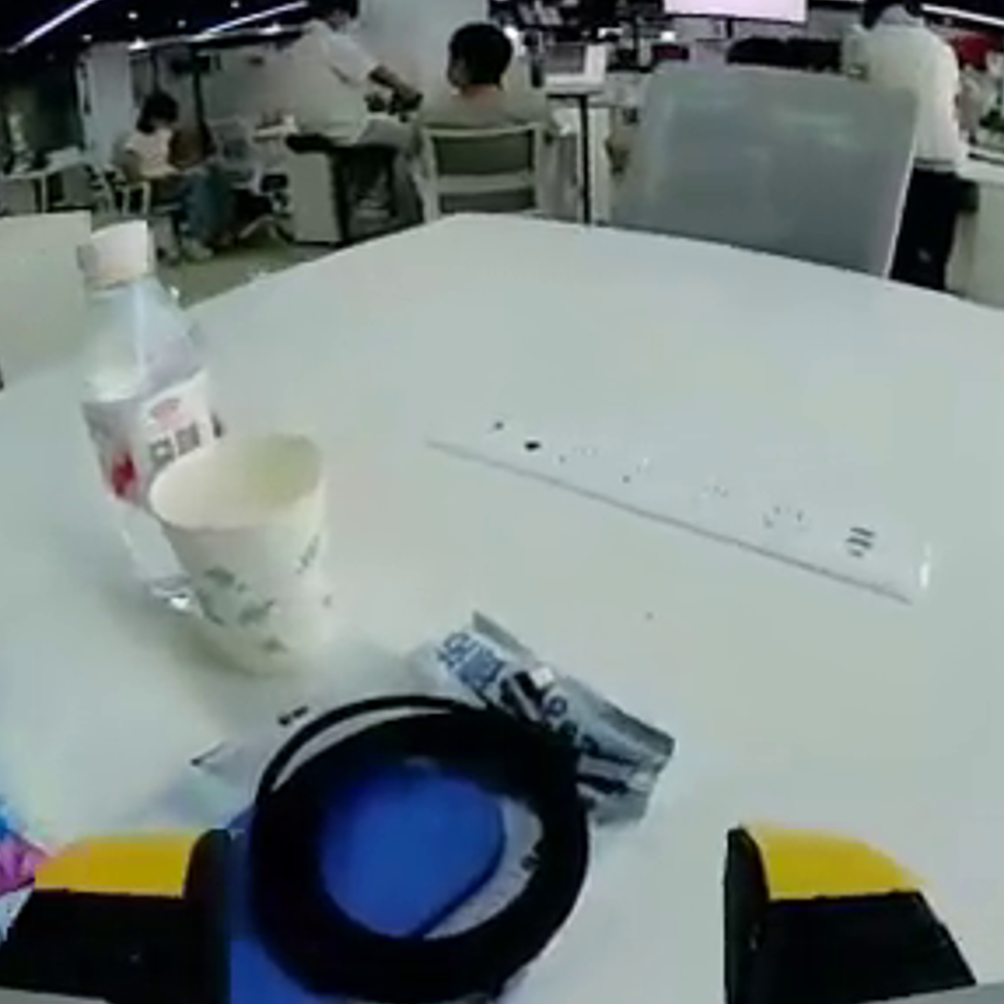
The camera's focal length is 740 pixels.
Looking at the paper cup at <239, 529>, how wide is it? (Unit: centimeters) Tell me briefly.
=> roughly 5.4cm
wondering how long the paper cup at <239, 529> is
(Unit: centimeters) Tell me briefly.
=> Somewhere around 9.5cm.
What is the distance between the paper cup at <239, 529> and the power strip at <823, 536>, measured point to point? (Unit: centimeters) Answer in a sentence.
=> They're about 28.6cm apart.
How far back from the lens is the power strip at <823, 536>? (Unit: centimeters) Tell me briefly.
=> Looks like 35.5cm.
